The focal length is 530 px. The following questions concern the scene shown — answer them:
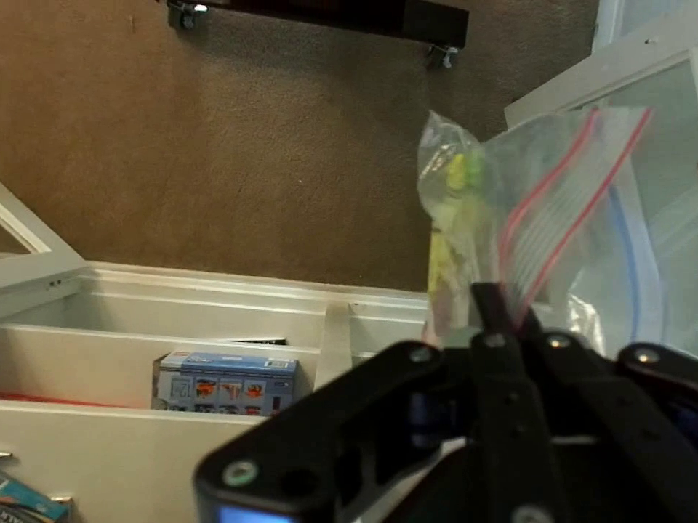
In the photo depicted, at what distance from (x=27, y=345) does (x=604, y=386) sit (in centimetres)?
93.4

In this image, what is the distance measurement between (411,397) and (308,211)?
1.163m

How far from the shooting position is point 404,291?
4.235ft

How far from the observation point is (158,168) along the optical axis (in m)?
1.246

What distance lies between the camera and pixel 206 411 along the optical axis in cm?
80.3

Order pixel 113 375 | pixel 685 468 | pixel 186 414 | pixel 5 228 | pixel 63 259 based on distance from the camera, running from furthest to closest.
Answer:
1. pixel 5 228
2. pixel 63 259
3. pixel 113 375
4. pixel 186 414
5. pixel 685 468

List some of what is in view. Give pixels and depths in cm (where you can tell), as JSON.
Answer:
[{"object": "blue box", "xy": [225, 381], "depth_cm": 79.9}, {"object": "bag", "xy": [581, 203]}]

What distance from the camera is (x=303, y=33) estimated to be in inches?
47.75

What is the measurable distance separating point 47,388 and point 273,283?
1.612 feet

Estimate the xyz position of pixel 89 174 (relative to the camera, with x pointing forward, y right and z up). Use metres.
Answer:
(1.245, -0.571, 0.193)

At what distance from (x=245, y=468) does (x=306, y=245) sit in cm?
118.8

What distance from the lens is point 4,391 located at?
2.839 ft

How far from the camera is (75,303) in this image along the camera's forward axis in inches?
45.57

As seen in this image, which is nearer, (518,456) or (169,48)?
(518,456)

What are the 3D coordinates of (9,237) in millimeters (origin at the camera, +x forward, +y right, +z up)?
(1204, -715, 52)

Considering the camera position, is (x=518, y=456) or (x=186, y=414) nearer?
(x=518, y=456)

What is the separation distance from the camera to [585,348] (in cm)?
12.3

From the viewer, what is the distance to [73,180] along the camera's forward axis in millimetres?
1246
